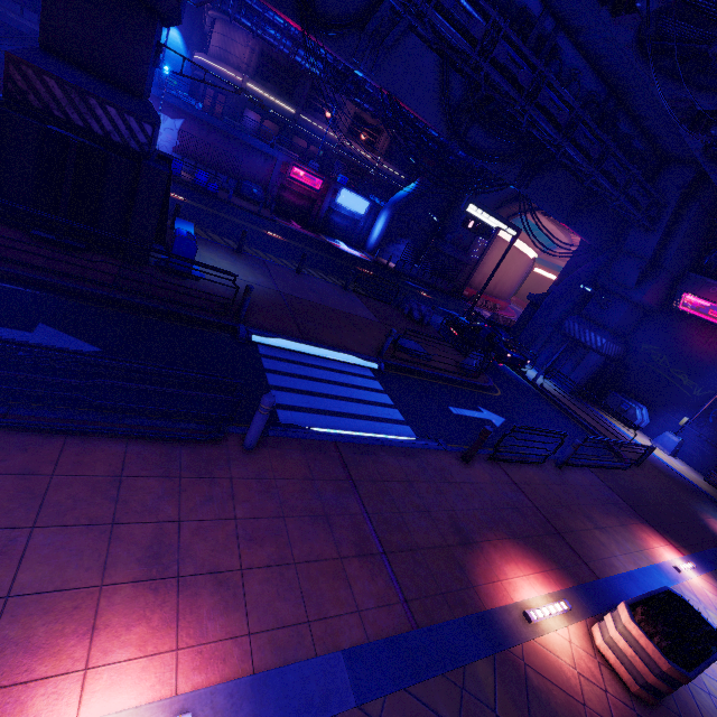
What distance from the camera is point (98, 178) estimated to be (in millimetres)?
9148

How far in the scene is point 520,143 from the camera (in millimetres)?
17641

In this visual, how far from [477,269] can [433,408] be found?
34.3 meters

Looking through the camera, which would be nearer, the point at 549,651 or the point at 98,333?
the point at 549,651

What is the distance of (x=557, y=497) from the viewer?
31.2 ft

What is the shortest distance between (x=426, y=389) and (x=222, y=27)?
125 ft

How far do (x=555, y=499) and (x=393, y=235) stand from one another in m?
33.0

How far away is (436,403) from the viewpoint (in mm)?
11828

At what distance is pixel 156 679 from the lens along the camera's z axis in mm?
3197

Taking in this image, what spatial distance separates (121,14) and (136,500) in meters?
11.1

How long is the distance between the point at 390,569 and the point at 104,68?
12843 millimetres

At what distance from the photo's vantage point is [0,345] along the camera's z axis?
4.02m

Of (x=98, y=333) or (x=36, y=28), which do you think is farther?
(x=36, y=28)

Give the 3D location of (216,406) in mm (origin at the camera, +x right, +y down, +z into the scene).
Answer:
(-2749, 923, 6953)

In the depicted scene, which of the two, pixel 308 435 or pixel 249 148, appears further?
pixel 249 148

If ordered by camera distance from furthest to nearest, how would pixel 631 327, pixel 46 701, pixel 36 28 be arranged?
pixel 36 28, pixel 631 327, pixel 46 701

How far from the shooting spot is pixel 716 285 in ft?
62.7

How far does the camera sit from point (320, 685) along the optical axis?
12.1 feet

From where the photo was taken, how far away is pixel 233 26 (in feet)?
102

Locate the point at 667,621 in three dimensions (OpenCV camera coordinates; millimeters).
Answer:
(4890, 4162, 5680)

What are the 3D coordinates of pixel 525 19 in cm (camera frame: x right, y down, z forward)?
(616, -1246, 1318)

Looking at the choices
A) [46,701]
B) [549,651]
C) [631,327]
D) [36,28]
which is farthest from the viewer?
[36,28]

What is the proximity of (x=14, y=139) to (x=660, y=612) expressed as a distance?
53.0ft
